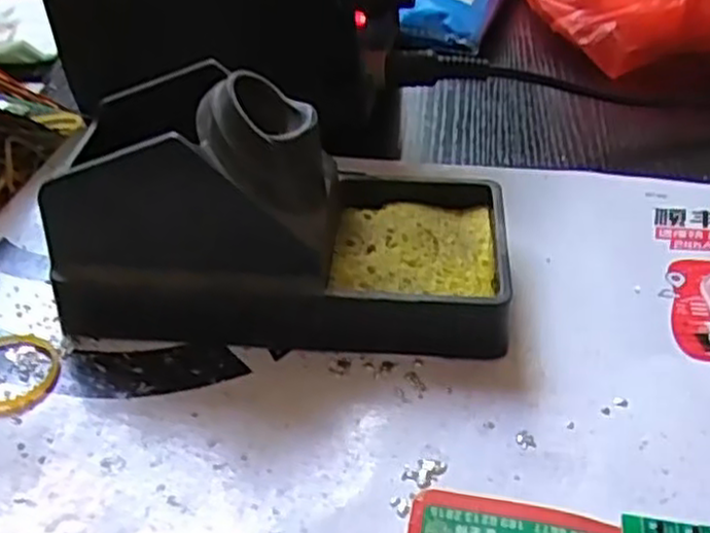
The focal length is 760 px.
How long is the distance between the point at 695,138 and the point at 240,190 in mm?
247

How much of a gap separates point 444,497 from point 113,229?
13.0cm

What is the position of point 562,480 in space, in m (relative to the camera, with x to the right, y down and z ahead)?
(0.059, 0.061, 0.215)

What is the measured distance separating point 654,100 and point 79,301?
0.268 m

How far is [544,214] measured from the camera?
1.025 ft

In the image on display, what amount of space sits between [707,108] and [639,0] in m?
0.073

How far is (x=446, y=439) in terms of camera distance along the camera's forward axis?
225 mm

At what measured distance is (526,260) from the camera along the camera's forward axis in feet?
0.949

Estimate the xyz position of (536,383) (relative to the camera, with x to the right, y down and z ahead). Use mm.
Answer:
(58, 38, 243)

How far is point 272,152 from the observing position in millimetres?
231

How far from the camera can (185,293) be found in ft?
0.819

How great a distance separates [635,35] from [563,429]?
24.8 cm

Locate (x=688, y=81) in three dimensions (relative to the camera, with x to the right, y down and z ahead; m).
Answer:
(0.186, -0.103, 0.421)

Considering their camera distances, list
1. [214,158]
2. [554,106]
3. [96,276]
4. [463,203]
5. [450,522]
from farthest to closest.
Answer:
[554,106] → [463,203] → [96,276] → [214,158] → [450,522]

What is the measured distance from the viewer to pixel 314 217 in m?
0.246

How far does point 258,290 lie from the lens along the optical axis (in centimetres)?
24.6

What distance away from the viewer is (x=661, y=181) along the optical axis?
1.053ft

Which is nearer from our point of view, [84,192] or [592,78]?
[84,192]

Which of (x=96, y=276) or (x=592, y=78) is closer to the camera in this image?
(x=96, y=276)

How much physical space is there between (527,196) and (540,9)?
0.171 metres

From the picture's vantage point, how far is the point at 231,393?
9.46 inches

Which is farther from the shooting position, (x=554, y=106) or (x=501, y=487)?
(x=554, y=106)

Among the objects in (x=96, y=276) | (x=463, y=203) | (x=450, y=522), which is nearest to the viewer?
(x=450, y=522)
